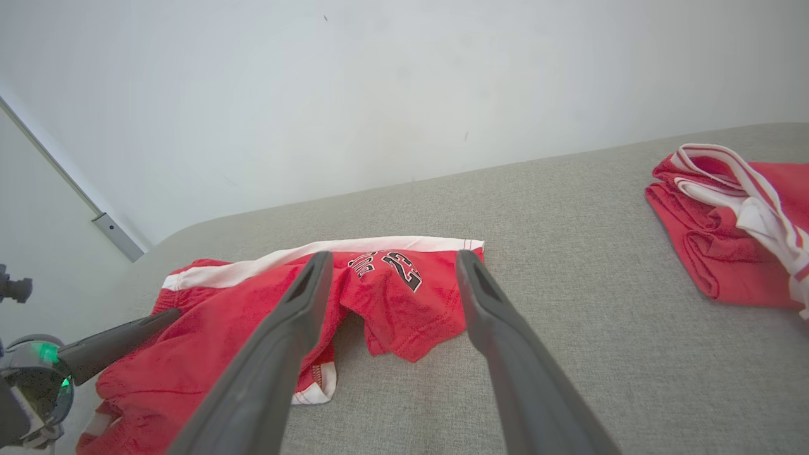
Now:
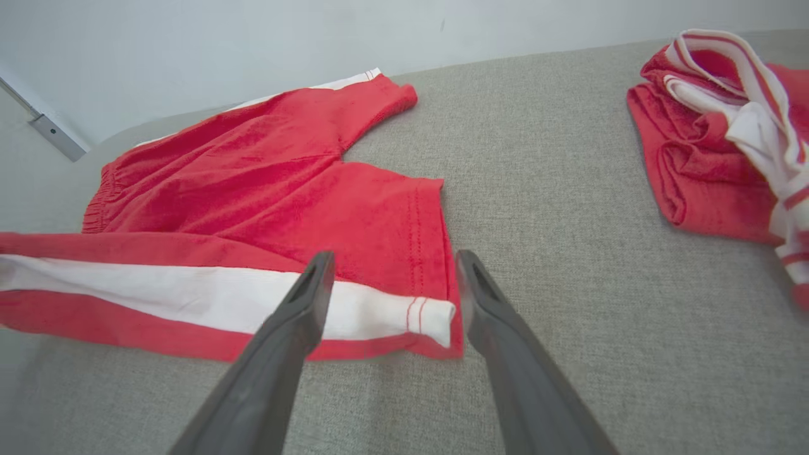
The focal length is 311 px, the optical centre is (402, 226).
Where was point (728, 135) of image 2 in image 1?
[738, 225]
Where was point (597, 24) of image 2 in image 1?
[599, 128]
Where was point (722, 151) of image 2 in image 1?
[736, 236]
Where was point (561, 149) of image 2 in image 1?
[601, 239]
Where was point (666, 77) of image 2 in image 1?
[676, 179]
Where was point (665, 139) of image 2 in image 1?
[687, 228]
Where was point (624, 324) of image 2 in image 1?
[692, 385]
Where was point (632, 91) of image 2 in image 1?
[648, 189]
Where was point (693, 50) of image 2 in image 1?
[692, 157]
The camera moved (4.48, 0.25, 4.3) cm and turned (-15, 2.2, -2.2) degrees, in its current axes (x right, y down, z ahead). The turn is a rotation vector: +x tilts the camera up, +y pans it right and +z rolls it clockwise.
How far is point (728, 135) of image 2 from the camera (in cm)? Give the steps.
Match in image 1: (738, 225)
Lens distortion: too large to triangulate
Depth by eye: about 14.2 cm
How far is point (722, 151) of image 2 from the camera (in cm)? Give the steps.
Match in image 1: (736, 236)
Lens distortion: too large to triangulate
Depth by eye: about 14.7 cm
